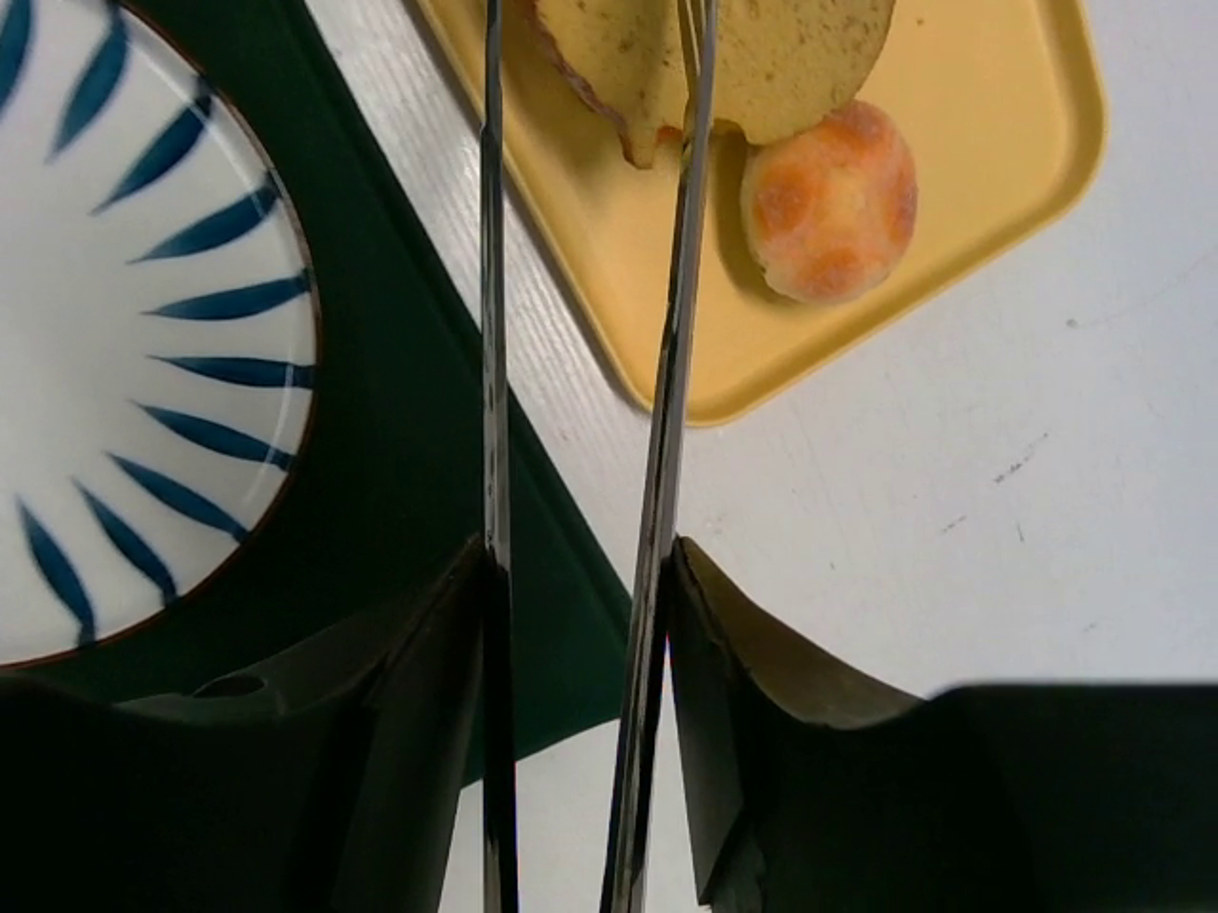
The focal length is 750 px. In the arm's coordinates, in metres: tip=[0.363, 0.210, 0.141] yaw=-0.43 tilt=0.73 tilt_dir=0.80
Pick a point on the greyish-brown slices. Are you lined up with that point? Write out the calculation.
Greyish-brown slices: at (604, 67)
Going straight down, the gripper lands at: (503, 458)
Offset right in the picture ≈ 0.025 m
Offset up in the picture ≈ 0.113 m
Picture right, in the arm's axes = (cos(yaw), sin(yaw)) = (cos(-0.43), sin(-0.43)) = (0.909, -0.417)
Picture up, in the arm's axes = (-sin(yaw), cos(yaw)) = (0.417, 0.909)
Move = offset right · picture right + offset up · picture up = 0.025 · (0.909, -0.417) + 0.113 · (0.417, 0.909) = (0.070, 0.092) m
Goal = tip + move = (0.363, 0.210) + (0.070, 0.092) = (0.433, 0.302) m
Distance to move = √(0.070² + 0.092²) = 0.116 m
Lined up (within 0.02 m)? 0.116 ≥ 0.02, so no
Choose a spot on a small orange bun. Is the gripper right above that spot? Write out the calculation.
Small orange bun: at (828, 200)
Going straight down, the gripper lands at: (503, 458)
Offset right in the picture ≈ 0.103 m
Offset up in the picture ≈ 0.082 m
Picture right, in the arm's axes = (cos(yaw), sin(yaw)) = (cos(-0.43), sin(-0.43)) = (0.909, -0.417)
Picture up, in the arm's axes = (-sin(yaw), cos(yaw)) = (0.417, 0.909)
Move = offset right · picture right + offset up · picture up = 0.103 · (0.909, -0.417) + 0.082 · (0.417, 0.909) = (0.128, 0.032) m
Goal = tip + move = (0.363, 0.210) + (0.128, 0.032) = (0.491, 0.242) m
Distance to move = √(0.128² + 0.032²) = 0.132 m
Lined up (within 0.02 m)? 0.132 ≥ 0.02, so no
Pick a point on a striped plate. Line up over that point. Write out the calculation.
Striped plate: at (134, 345)
Going straight down, the gripper lands at: (503, 458)
Offset right in the picture ≈ -0.107 m
Offset up in the picture ≈ 0.037 m
Picture right, in the arm's axes = (cos(yaw), sin(yaw)) = (cos(-0.43), sin(-0.43)) = (0.909, -0.417)
Picture up, in the arm's axes = (-sin(yaw), cos(yaw)) = (0.417, 0.909)
Move = offset right · picture right + offset up · picture up = -0.107 · (0.909, -0.417) + 0.037 · (0.417, 0.909) = (-0.082, 0.078) m
Goal = tip + move = (0.363, 0.210) + (-0.082, 0.078) = (0.281, 0.288) m
Distance to move = √((-0.082)² + 0.078²) = 0.113 m
Lined up before the move (within 0.02 m)? 0.113 ≥ 0.02, so no
